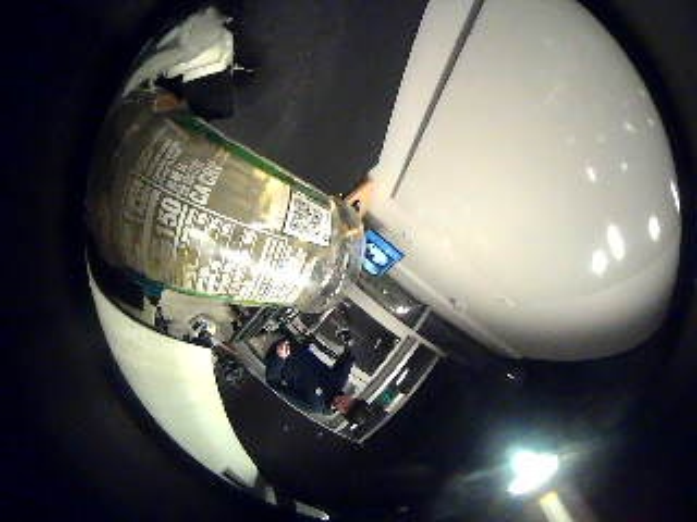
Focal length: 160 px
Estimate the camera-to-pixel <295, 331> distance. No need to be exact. 1.5 m.
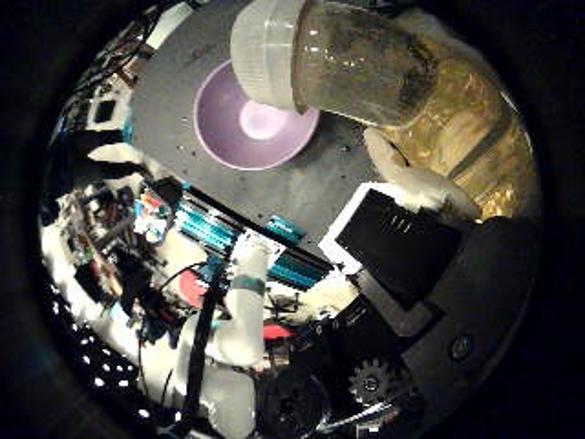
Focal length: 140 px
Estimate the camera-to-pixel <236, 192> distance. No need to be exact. 0.3 m.
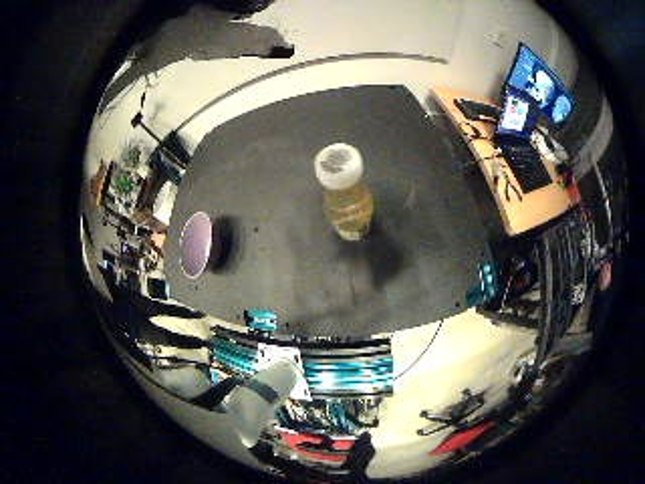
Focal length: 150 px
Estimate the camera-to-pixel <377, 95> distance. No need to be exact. 0.6 m.
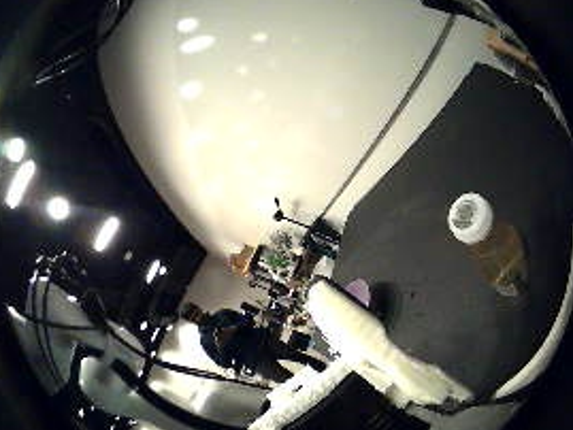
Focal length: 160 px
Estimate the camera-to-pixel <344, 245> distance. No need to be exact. 0.9 m.
